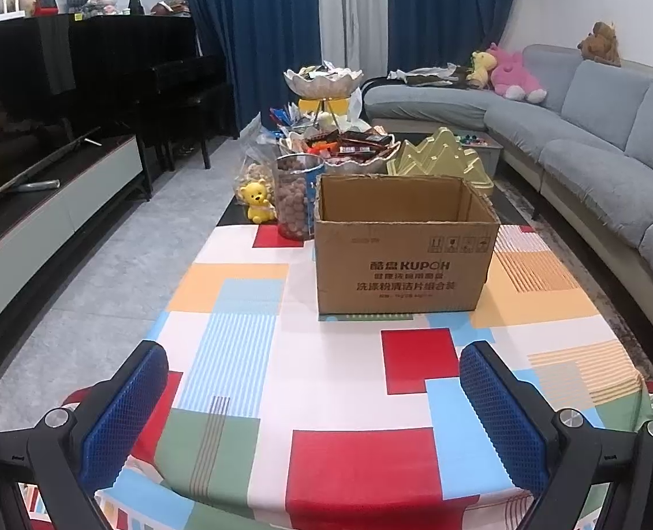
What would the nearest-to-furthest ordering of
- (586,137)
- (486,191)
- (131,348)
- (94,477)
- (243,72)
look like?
1. (94,477)
2. (486,191)
3. (131,348)
4. (586,137)
5. (243,72)

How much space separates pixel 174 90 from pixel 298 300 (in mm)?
1940

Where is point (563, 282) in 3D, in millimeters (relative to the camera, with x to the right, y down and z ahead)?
(416, 38, 523)

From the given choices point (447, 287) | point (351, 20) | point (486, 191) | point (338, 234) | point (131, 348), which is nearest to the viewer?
point (338, 234)

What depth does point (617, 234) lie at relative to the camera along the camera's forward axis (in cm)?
84.6

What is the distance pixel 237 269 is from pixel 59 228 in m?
1.011

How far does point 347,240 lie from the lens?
0.420 metres

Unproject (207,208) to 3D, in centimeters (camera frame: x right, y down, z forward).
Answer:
(-59.1, -27.7, 168.2)

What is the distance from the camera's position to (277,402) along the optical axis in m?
0.379

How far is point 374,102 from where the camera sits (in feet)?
6.500

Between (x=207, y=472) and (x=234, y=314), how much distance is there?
24.2 cm

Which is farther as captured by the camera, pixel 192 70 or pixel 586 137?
pixel 192 70

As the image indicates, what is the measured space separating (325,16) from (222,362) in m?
2.701

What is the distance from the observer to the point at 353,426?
1.157 ft

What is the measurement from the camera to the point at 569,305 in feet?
1.560

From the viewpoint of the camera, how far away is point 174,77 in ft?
5.433

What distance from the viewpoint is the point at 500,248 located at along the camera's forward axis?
0.618m

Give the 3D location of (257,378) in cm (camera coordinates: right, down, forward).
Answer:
(-8.2, 13.7, 40.8)

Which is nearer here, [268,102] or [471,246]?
[471,246]

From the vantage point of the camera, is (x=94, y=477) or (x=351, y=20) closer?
(x=94, y=477)

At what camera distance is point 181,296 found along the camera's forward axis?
0.530m

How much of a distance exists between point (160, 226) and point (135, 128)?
59.8 centimetres

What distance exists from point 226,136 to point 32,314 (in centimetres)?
217.3
